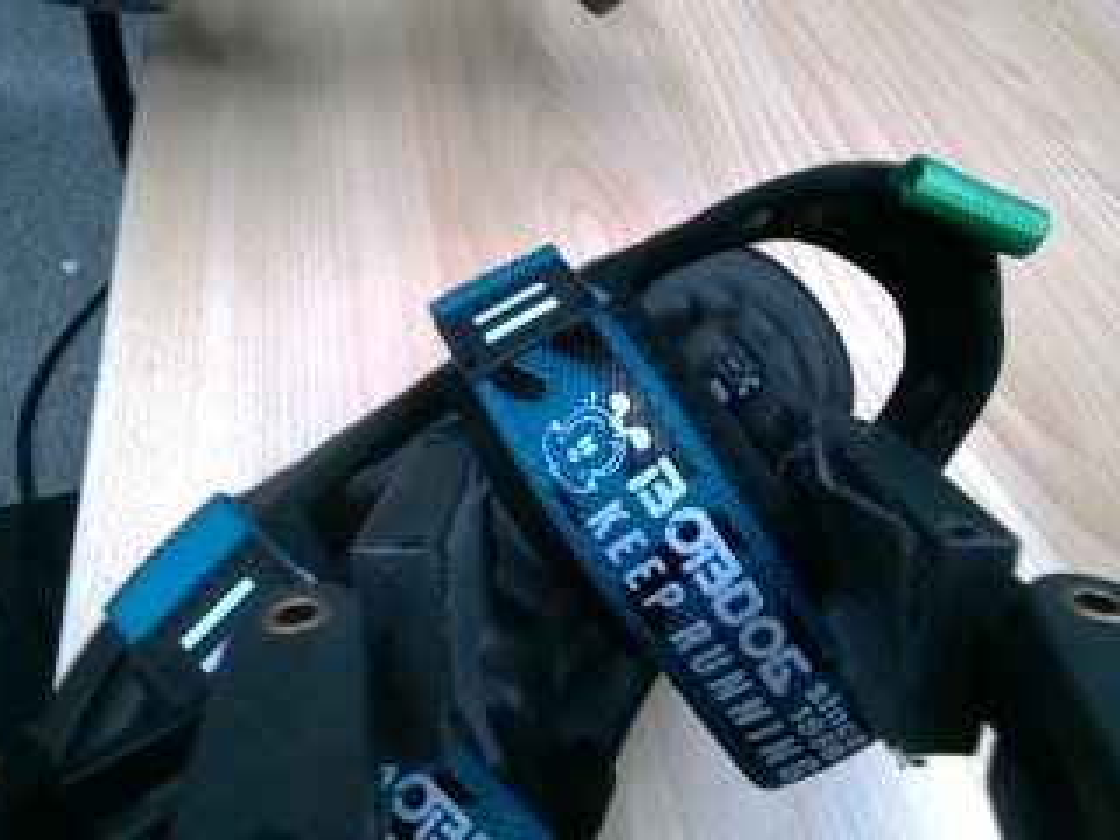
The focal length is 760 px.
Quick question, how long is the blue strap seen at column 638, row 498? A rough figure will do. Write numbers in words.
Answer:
Eight centimetres.
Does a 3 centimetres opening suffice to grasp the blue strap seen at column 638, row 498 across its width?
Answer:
Yes.
